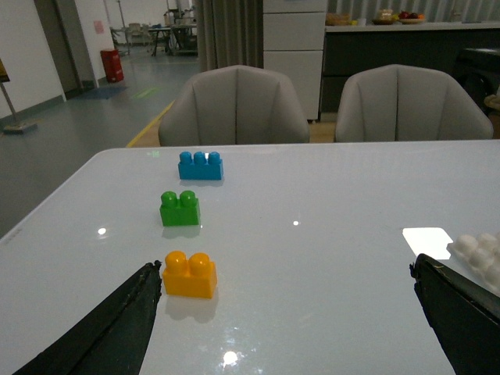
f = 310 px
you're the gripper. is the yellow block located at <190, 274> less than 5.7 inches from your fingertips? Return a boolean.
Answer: False
